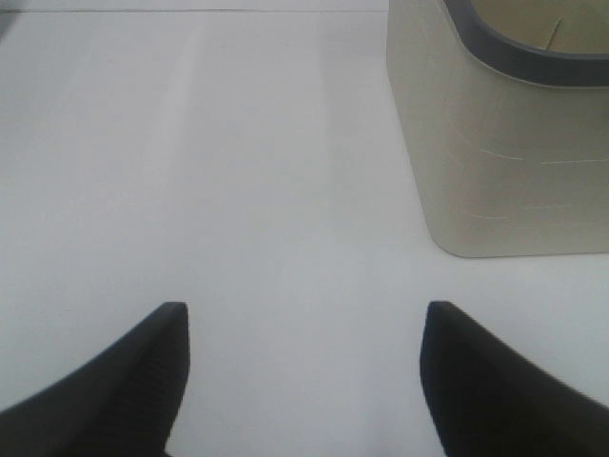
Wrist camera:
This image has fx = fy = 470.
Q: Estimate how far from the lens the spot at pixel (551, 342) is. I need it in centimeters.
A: around 35.9 cm
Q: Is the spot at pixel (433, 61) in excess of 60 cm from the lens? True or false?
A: false
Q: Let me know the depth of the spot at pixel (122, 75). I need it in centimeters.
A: around 58.8 cm
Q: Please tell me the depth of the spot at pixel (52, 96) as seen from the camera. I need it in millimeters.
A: around 565 mm
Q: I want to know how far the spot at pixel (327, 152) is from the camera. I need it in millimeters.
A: around 495 mm
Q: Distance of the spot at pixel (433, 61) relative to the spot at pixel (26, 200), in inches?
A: around 15.5 in
